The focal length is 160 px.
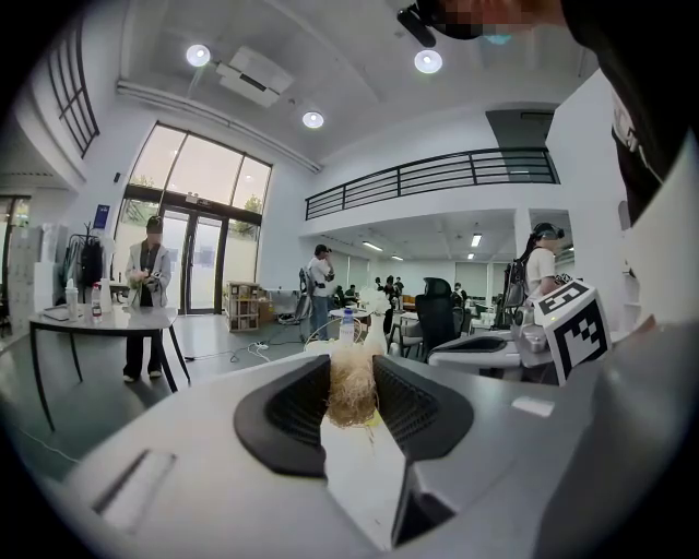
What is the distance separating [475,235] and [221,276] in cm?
605.1

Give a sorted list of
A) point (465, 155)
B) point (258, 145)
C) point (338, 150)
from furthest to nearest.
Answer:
point (338, 150)
point (258, 145)
point (465, 155)

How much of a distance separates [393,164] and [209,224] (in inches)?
178.75

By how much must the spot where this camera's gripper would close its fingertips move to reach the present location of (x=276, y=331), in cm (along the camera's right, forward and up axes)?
(-135.0, 278.9, -98.4)

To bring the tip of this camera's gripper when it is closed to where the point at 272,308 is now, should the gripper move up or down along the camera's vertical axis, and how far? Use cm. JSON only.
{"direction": "down", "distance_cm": 68.0}

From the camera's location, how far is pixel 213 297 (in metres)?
3.314

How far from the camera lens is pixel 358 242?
576.5 cm

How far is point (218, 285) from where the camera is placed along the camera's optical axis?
11.101 feet

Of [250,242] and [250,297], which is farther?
[250,242]

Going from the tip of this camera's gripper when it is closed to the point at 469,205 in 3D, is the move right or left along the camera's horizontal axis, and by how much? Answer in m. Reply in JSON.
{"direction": "right", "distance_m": 2.044}

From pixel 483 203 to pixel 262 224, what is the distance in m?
4.915

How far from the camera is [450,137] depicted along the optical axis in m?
2.529

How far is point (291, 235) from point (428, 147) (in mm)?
4162

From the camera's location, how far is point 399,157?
323.4 cm

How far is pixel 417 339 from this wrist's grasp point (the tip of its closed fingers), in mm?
1857

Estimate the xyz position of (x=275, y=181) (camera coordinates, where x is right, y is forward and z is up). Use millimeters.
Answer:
(-2063, 4131, 2729)

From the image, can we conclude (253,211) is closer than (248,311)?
No

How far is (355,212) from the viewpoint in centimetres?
368.1

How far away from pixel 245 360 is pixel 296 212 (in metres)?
4.247

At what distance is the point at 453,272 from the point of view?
18.630ft

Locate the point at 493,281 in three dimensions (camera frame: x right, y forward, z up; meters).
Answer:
(5.694, 5.241, -0.173)

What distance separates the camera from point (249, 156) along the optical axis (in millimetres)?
3612

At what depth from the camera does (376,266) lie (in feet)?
23.554

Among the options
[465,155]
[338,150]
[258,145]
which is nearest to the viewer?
[465,155]

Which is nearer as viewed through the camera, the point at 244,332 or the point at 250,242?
the point at 244,332

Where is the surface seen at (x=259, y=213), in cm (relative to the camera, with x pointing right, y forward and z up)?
(-243.6, 407.4, 175.0)

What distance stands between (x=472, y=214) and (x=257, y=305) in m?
4.266
